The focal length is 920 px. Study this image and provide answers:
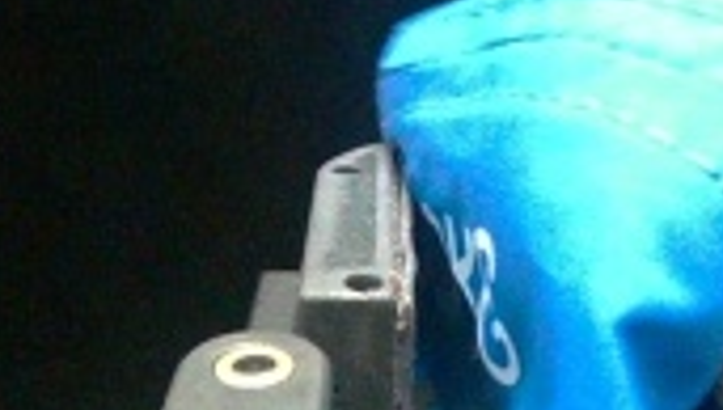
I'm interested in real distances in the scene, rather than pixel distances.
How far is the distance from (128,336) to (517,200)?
146.8 cm

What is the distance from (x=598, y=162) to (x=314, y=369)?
29mm

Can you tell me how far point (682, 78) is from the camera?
76mm

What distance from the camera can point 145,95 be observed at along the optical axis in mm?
1324

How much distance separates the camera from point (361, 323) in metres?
0.086

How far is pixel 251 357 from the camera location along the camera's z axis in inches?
3.05

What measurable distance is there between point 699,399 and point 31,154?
1.408m

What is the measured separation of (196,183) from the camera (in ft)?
4.492

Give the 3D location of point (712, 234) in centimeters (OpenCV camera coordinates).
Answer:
(2.7, 0.2, 6.9)

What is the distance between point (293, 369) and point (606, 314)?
2.6cm

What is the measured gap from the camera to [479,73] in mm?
87

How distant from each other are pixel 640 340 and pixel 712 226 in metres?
0.010

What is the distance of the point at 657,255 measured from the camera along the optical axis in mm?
69

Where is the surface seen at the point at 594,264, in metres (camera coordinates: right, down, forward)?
(0.018, 0.004, 0.069)

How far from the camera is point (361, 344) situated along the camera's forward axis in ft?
0.282

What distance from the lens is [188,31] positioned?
1.283 metres

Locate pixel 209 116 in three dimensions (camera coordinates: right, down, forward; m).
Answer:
(-0.218, -0.128, 1.328)
